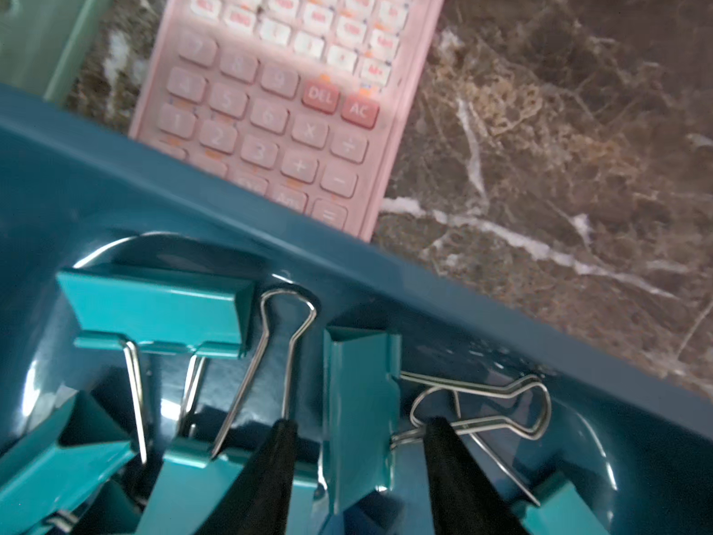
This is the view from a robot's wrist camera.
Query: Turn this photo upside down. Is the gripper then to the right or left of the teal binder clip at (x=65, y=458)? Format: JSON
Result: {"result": "left"}
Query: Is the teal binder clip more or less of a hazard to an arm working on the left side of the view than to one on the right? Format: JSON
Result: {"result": "more"}
